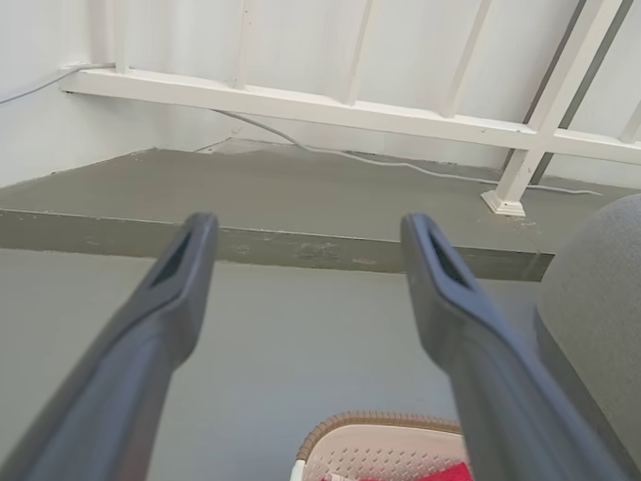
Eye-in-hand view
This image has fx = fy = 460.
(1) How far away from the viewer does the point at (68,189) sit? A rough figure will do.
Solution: 73 centimeters.
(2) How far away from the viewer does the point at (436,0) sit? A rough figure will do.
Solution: 91 centimeters.
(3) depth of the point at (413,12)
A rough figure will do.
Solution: 92 centimeters.
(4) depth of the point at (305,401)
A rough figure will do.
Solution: 62 centimeters.
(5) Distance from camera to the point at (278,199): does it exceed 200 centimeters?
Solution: No.
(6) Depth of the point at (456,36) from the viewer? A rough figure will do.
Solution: 96 centimeters.
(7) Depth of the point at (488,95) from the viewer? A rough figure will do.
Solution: 106 centimeters.
